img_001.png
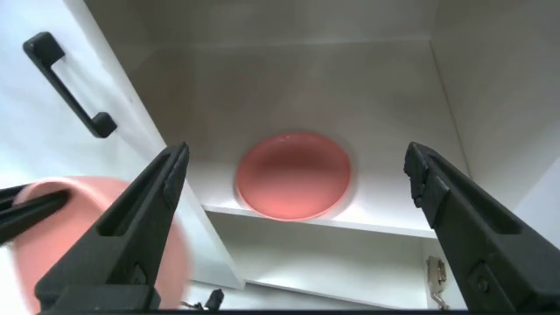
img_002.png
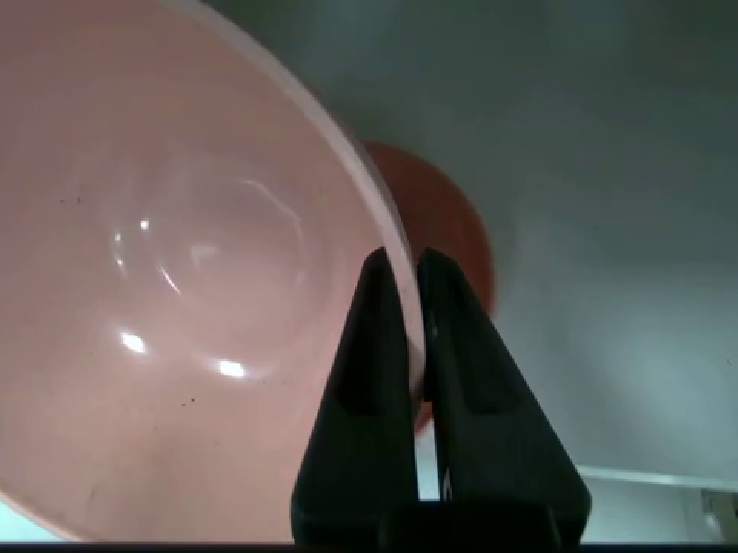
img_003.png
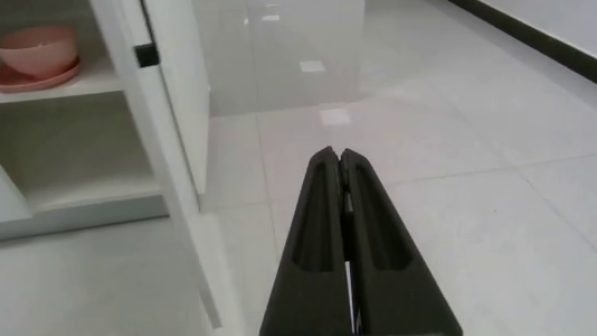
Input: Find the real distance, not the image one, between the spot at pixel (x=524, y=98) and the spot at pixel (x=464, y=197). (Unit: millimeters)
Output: 627 millimeters
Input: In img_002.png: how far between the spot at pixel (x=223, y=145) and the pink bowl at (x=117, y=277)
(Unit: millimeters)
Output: 61 millimeters
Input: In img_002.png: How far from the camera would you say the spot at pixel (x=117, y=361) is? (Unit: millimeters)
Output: 169 millimeters
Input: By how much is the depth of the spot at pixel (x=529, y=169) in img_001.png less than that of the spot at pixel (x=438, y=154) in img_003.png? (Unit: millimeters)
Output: 893 millimeters
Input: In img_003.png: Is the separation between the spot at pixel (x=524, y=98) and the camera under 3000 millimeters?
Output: Yep
